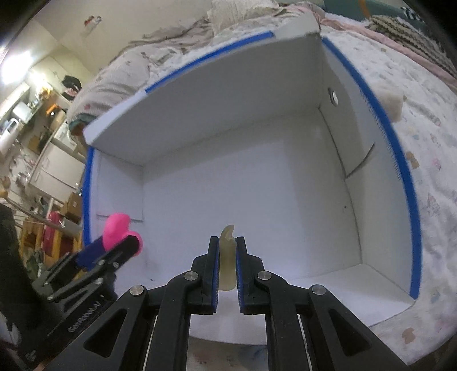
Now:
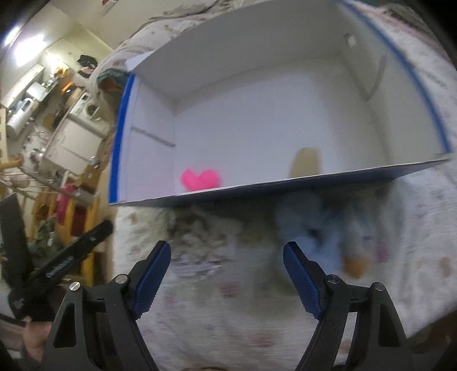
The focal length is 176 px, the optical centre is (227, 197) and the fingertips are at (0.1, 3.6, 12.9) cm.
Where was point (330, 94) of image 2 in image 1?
[302, 170]
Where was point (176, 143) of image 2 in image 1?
[144, 219]
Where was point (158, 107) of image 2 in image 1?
[123, 181]
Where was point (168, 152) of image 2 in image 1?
[136, 229]
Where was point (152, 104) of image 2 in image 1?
[116, 180]
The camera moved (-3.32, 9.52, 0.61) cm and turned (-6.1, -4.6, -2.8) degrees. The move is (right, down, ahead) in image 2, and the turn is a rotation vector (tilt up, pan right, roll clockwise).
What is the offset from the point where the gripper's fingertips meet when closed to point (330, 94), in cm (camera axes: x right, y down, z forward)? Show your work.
Match in image 1: (302, 170)
Lens distortion: too large to triangulate
Depth: about 18.1 cm
Right of the camera: about 14.2 cm
Down from the camera: about -14.2 cm
Offset = (right, down, depth) - fingertips = (14.2, -14.2, 18.1) - (0.1, 3.6, 12.9) = (14.1, -17.8, 5.2) cm
If I closed now, would that point be between the fingertips? no
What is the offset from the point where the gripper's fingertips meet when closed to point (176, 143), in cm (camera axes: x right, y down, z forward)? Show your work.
Match in image 1: (144, 219)
Lens distortion: too large to triangulate
Depth: about 29.6 cm
Right of the camera: about -9.2 cm
Down from the camera: about -9.7 cm
Offset = (right, down, depth) - fingertips = (-9.2, -9.7, 29.6) - (0.1, 3.6, 12.9) = (-9.3, -13.3, 16.7) cm
If I closed now, would that point be between the fingertips? no
